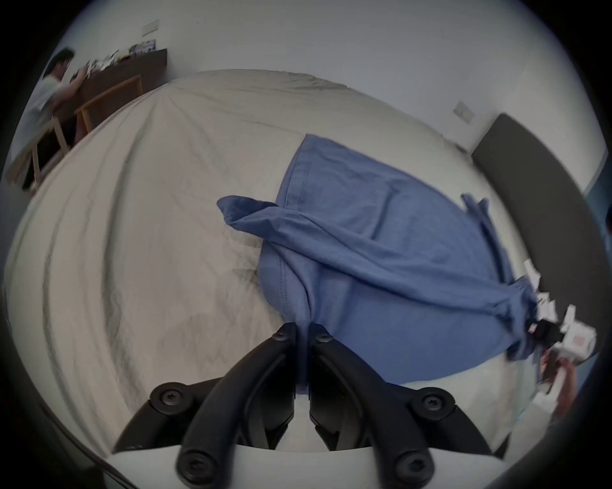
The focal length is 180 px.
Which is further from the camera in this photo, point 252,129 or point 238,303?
point 252,129

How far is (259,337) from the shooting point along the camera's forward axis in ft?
0.406

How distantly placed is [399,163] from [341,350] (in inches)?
15.08

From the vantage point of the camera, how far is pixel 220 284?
5.37 inches

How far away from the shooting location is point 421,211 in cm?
25.2

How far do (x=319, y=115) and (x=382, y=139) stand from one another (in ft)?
0.553

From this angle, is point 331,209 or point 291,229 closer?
point 291,229

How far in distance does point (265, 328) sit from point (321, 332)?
0.187ft

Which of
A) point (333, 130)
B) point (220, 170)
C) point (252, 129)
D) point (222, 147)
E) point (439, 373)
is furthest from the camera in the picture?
point (333, 130)

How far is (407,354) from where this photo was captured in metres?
0.138

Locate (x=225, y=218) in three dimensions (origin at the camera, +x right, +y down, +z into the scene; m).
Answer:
(-0.074, -0.024, 0.155)

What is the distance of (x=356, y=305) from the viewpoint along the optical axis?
0.154 meters

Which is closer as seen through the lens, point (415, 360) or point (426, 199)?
point (415, 360)

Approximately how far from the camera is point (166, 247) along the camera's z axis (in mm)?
138

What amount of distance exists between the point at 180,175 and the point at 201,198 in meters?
0.059

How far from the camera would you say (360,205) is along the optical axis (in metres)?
0.218

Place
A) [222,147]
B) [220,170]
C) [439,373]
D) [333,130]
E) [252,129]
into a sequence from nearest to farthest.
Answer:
[439,373], [220,170], [222,147], [252,129], [333,130]

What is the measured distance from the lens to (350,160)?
0.273m

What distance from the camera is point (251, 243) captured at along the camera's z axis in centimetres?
16.2

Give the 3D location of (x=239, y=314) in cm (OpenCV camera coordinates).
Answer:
(-5.2, 5.4, 12.9)

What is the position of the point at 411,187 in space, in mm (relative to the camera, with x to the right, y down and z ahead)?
(188, -103, 282)

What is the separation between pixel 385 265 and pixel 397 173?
212 millimetres

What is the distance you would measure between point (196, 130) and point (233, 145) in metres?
0.104
